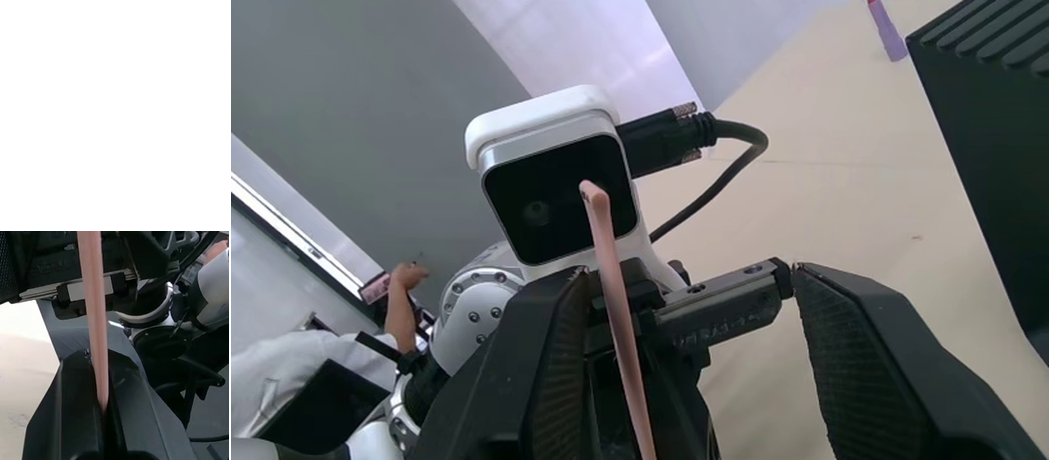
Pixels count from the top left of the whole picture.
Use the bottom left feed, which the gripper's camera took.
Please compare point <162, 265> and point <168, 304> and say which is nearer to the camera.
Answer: Point <162, 265>.
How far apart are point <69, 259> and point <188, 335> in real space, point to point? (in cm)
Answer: My estimate is 25.0 centimeters.
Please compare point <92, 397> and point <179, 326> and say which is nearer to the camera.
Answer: Point <92, 397> is in front.
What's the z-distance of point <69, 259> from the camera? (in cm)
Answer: I'd say 13.1 centimeters.
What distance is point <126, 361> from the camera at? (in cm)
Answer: The camera is 8.0 centimeters from point <126, 361>.
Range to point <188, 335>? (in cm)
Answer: I'd say 35.9 centimeters.
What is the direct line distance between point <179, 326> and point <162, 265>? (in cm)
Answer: About 24.9 centimeters.
